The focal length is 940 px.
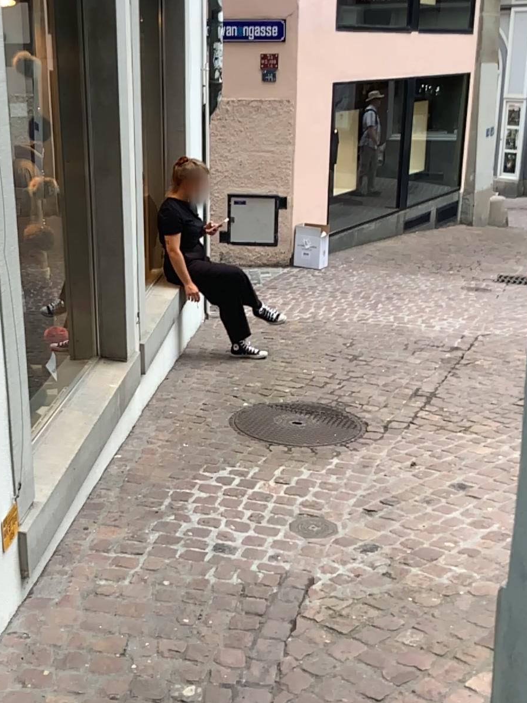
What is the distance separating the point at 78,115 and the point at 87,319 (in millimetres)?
973

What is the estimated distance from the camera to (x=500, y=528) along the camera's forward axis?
12.1ft

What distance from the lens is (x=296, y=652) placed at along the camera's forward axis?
288 centimetres

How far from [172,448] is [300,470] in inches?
26.1

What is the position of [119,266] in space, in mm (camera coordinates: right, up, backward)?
(-712, 419, -4615)

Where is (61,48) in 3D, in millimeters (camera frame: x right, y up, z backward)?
(-901, 1348, -4171)

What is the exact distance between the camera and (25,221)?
162 inches

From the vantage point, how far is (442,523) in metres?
3.76

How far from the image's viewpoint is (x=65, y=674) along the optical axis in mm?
2714

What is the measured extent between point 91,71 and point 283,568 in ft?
7.80

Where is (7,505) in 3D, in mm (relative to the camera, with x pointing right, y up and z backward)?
(-819, -495, -2987)

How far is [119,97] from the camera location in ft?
14.3

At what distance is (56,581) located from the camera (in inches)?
128

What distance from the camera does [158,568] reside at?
11.1 feet

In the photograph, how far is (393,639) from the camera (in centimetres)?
293
